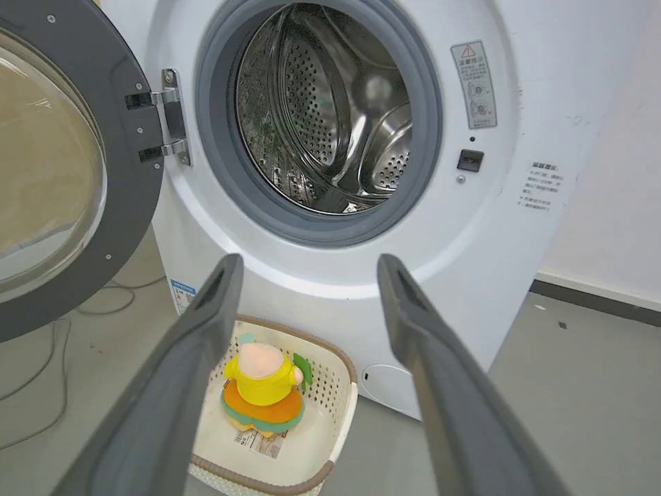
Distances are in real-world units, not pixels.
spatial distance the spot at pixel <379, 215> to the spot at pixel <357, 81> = 43.1 cm
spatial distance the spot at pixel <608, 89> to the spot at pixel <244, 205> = 44.5 cm
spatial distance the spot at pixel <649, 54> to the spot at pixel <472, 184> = 56.8 cm
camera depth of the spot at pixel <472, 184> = 38.5 cm
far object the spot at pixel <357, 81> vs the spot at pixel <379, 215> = The spot at pixel <357, 81>
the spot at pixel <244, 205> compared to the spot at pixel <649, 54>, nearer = The spot at pixel <244, 205>
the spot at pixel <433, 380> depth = 7.2 cm
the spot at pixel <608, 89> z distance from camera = 28.8 cm
